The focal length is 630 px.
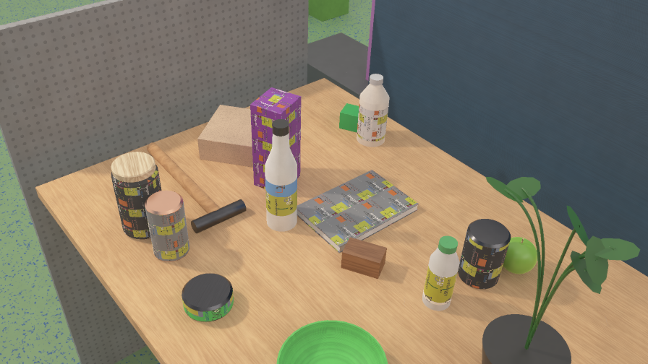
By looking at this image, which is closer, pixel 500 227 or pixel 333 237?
pixel 500 227

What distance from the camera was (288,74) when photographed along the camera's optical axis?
5.726 feet

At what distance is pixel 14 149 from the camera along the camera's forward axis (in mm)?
1334

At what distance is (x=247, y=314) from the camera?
41.83 inches

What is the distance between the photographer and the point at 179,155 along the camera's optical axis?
1412 mm

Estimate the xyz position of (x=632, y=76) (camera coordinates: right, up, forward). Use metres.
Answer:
(0.603, 0.207, 1.229)

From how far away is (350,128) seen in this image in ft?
4.95

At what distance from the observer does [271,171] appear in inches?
45.01

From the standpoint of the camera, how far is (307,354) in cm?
99.1

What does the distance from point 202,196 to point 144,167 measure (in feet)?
0.56

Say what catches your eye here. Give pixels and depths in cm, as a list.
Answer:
- bottle [372,113]: 140.6 cm
- box [228,137]: 137.5 cm
- jar [134,191]: 111.7 cm

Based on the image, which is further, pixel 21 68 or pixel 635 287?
pixel 21 68

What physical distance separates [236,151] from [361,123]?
29.3cm

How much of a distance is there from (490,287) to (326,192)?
381 millimetres

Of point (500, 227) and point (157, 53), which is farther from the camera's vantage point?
point (157, 53)

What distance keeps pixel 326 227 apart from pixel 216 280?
25.0cm

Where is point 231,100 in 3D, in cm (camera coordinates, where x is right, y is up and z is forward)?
(-24.3, 21.7, 165.8)

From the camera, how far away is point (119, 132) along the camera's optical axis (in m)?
1.48
